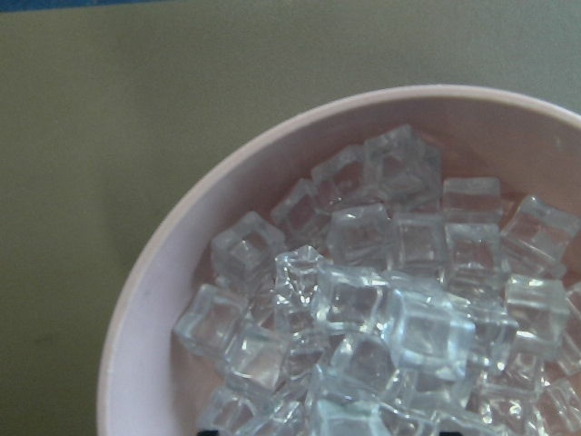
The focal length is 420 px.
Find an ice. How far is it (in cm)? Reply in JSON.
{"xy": [361, 232], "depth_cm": 16.8}
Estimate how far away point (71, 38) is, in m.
0.208
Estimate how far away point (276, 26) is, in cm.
21.1
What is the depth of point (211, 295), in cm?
17.5
